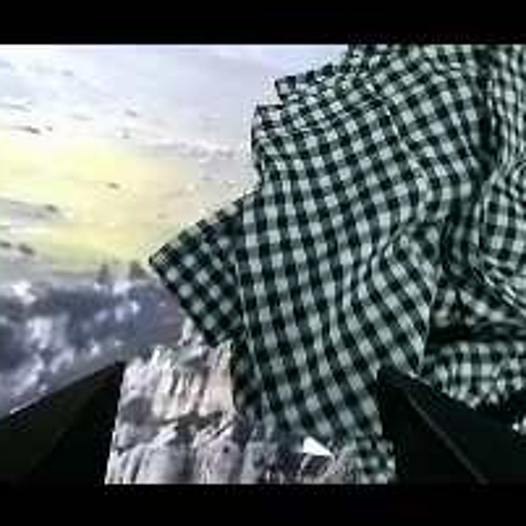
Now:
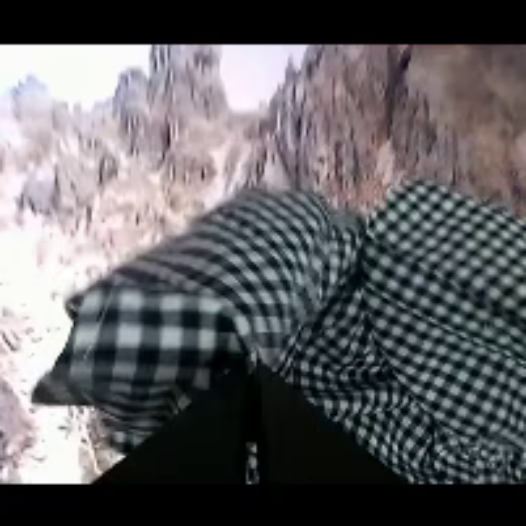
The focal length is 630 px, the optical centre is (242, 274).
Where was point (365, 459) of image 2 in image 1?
on the gripper
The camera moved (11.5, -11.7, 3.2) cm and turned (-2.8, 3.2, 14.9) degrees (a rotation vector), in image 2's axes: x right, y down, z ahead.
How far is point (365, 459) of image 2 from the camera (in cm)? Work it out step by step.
In image 1: it moves with the camera, so can't triangulate
Estimated depth ≈ 11.0 cm
